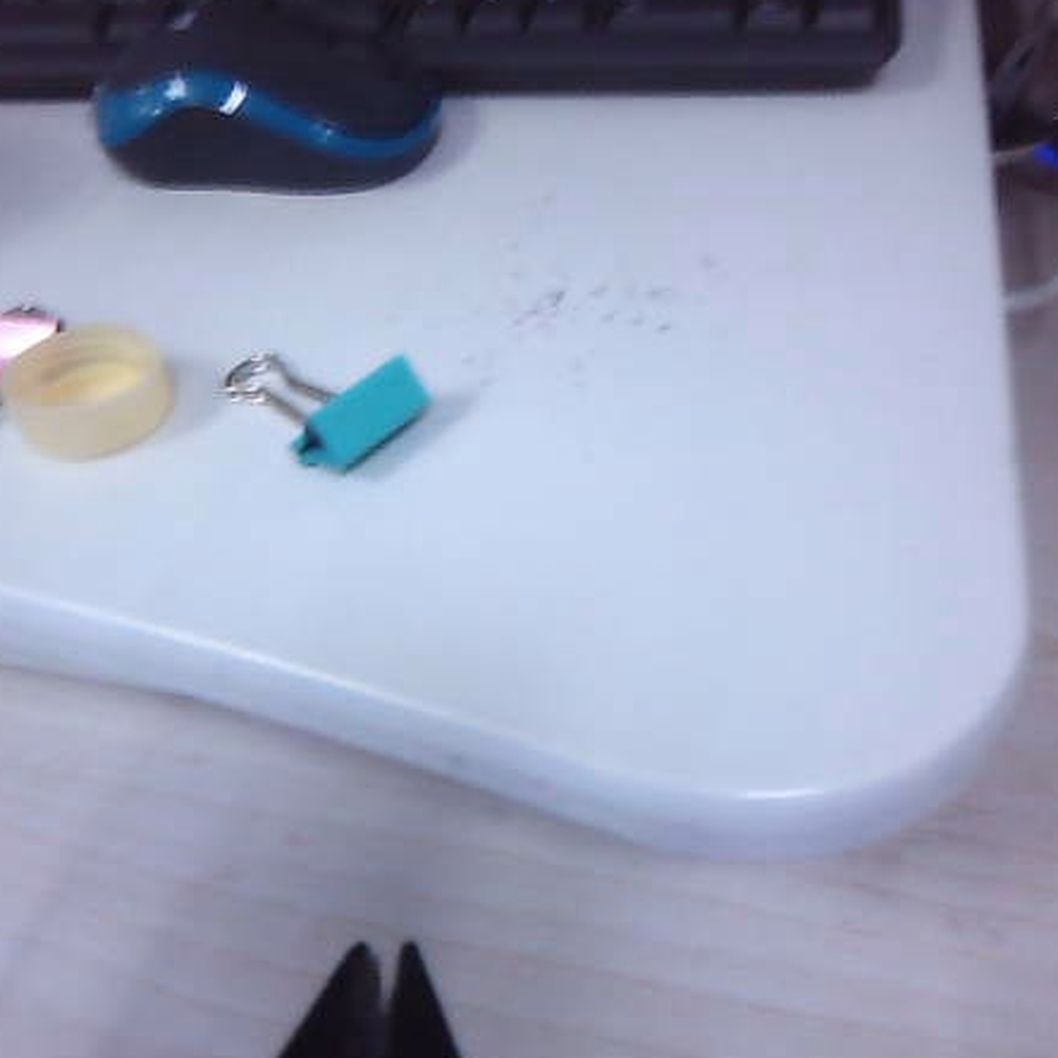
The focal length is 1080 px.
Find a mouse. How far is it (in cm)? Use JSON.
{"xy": [232, 99], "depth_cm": 28.5}
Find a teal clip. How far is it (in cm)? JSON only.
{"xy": [354, 419], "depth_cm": 21.0}
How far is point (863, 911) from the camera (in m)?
0.203
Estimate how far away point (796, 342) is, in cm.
23.2
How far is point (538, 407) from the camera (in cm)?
22.4
